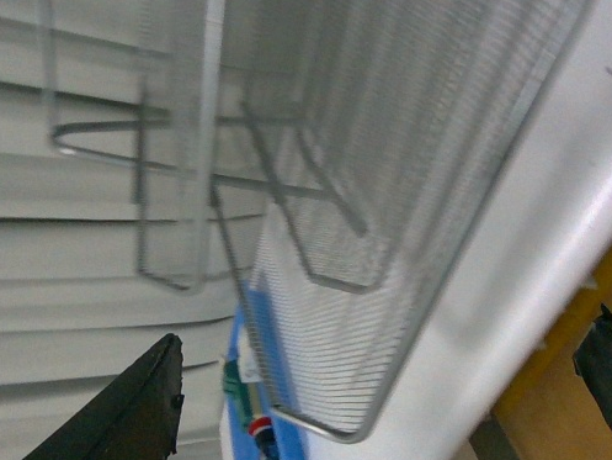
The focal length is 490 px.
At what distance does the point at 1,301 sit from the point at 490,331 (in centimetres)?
65.5

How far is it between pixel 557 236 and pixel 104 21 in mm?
481

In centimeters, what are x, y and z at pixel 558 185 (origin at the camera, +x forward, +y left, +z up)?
(24.6, -12.9, 2.3)

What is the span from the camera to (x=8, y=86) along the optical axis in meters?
0.516

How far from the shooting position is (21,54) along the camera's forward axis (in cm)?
49.9

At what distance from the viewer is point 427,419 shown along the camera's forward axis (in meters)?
0.346

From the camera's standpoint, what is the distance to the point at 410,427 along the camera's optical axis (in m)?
0.366

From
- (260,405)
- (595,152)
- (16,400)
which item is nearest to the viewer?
(595,152)

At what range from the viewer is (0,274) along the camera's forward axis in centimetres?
64.7

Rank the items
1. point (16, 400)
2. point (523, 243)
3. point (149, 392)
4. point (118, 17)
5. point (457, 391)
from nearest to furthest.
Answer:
point (149, 392) < point (523, 243) < point (457, 391) < point (118, 17) < point (16, 400)

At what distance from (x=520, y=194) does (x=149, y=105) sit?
15.73 inches

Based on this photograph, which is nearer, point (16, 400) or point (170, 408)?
point (170, 408)

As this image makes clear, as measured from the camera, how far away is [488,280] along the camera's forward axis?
0.292m

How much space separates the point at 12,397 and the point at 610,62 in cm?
90.7

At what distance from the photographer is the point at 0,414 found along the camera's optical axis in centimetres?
80.6

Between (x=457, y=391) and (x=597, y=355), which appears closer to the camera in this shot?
(x=597, y=355)

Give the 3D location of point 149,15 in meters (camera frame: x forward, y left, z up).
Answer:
(0.520, 0.165, 0.227)

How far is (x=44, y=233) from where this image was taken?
2.085 feet

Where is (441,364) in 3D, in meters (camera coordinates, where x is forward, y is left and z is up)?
(0.332, -0.093, -0.092)

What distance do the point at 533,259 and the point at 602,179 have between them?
0.186 ft

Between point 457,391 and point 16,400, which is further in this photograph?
point 16,400

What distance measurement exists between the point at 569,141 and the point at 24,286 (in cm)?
68.7

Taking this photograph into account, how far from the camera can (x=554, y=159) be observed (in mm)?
248
